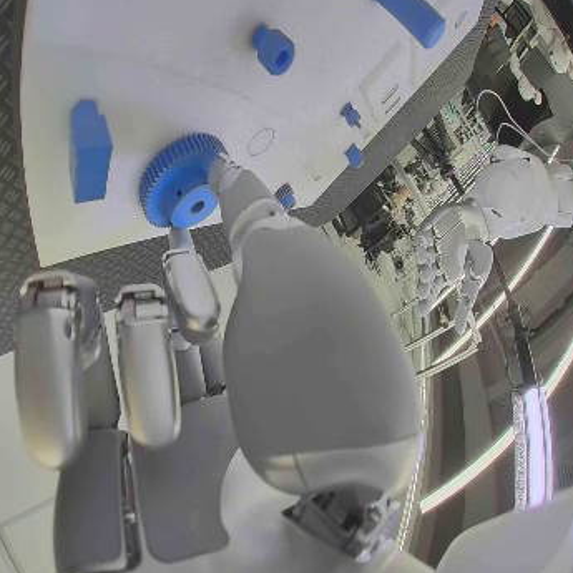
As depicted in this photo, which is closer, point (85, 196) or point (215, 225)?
point (85, 196)

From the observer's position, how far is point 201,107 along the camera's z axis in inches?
3.70

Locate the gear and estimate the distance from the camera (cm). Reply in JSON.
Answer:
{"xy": [181, 183], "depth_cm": 11.1}

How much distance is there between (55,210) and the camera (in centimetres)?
7.0

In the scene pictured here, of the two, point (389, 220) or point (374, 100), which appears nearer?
point (374, 100)

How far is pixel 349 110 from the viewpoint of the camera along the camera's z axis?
19.1 centimetres

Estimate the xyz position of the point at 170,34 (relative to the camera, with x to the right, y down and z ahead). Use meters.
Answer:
(-0.038, -0.073, 0.052)

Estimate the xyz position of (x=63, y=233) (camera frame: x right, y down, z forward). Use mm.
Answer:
(-125, -22, 84)

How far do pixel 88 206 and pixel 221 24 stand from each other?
0.101 m

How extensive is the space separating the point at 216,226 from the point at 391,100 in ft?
0.807

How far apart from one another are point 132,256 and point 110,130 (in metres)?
0.116

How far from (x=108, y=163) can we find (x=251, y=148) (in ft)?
0.384

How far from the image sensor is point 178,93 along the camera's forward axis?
0.256ft

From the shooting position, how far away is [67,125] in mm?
49

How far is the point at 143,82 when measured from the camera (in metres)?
0.061

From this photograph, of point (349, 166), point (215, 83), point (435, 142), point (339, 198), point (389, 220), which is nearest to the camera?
point (215, 83)

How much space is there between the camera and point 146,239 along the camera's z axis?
0.158 meters

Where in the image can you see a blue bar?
[404, 7]

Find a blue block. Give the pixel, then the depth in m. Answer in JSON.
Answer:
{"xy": [92, 150], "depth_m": 0.048}

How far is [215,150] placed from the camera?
0.377 feet
